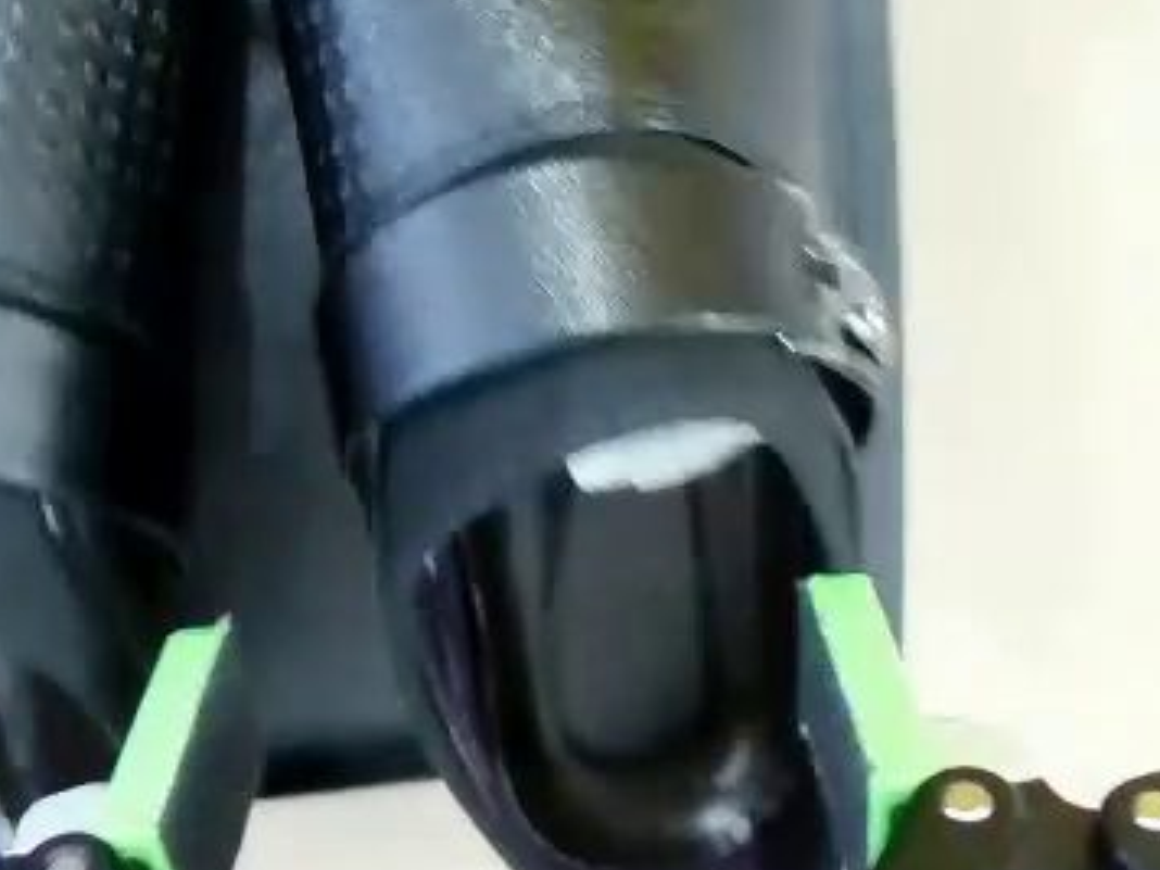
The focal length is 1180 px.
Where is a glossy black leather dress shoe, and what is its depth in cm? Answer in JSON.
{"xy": [601, 327], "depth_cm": 12.9}
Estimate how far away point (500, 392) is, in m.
0.13
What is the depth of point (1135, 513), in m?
0.32
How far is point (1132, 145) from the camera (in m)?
0.31
